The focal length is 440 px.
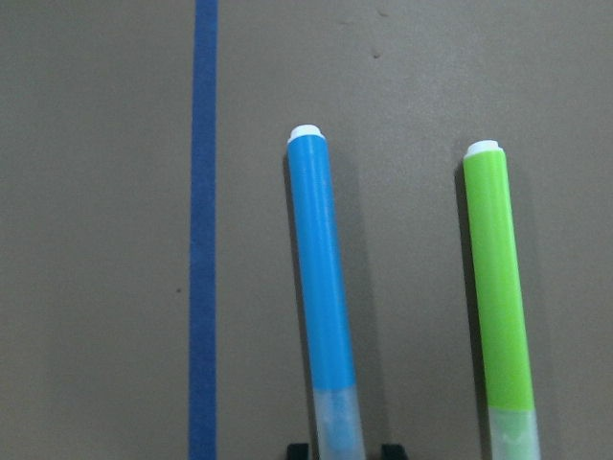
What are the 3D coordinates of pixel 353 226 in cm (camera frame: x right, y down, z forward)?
(1.9, -0.1, 17.3)

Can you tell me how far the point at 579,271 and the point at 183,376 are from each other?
0.506 feet

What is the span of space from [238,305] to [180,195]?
50 millimetres

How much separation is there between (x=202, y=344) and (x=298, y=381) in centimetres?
3.8

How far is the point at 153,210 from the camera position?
0.18 meters

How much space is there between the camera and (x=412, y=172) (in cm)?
17.8

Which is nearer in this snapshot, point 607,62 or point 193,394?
point 193,394

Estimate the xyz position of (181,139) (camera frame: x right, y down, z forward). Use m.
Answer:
(-0.052, -0.037, 0.182)

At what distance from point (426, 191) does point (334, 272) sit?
0.05m

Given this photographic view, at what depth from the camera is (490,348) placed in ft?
0.51

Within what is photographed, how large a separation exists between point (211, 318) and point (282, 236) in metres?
0.04

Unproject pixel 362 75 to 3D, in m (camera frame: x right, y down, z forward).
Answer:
(0.024, -0.065, 0.187)

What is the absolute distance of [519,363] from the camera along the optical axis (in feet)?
0.49

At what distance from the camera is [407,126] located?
18.2cm

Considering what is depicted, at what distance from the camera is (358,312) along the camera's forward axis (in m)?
0.17

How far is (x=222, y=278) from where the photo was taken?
0.557 feet

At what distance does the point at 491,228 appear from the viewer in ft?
0.52

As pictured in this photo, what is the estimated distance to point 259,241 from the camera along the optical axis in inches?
6.79

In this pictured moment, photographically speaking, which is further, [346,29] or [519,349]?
[346,29]

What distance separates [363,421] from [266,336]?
1.80 inches

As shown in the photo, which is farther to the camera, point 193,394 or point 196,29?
point 196,29
